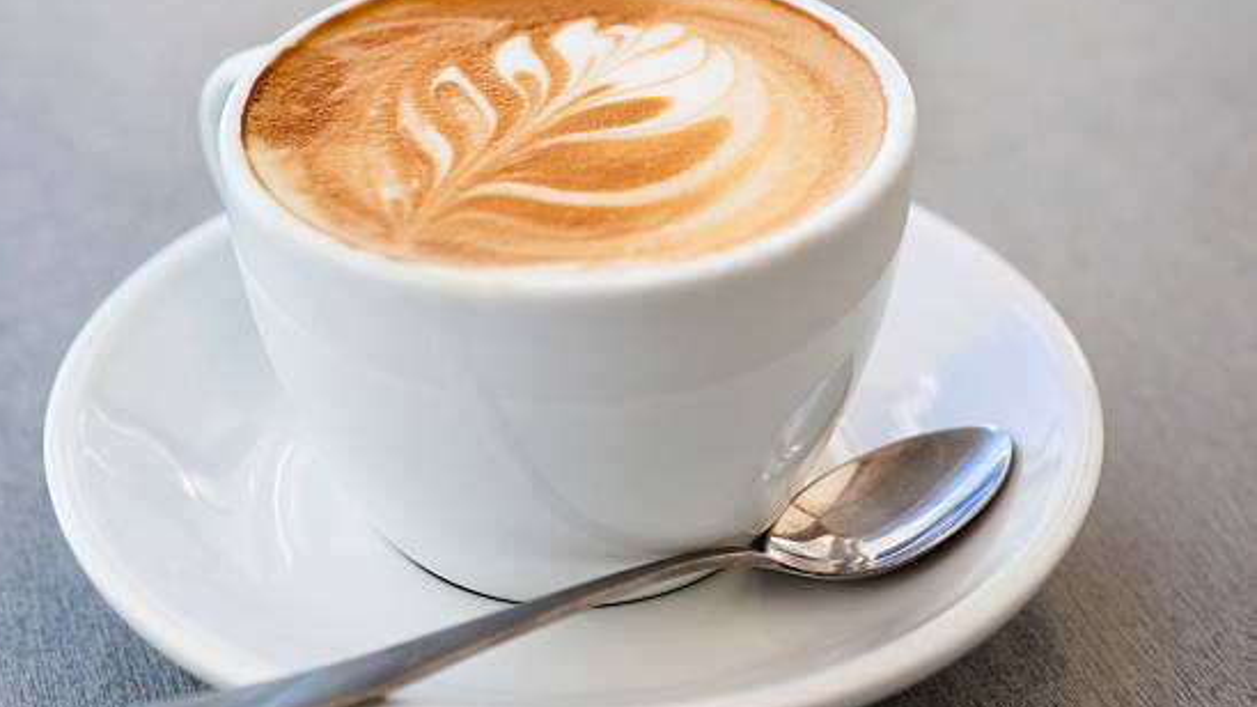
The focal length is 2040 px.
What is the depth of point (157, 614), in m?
0.266
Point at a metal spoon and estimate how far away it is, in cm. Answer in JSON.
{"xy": [797, 545], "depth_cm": 29.3}
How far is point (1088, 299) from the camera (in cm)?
37.1
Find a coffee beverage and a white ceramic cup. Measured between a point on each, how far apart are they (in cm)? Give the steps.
Coffee beverage: at (560, 115), depth ≈ 29.5 cm
White ceramic cup: at (565, 363), depth ≈ 25.7 cm
Gap across the image ≈ 3.5 cm
Depth gap = 29.5 − 25.7 = 3.8 cm
Total distance = √(gap across the image² + depth gap²) = √(3.5² + 3.8²) = 5.2 cm
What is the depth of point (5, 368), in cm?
35.8
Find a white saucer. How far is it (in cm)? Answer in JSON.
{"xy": [604, 678], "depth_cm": 27.8}
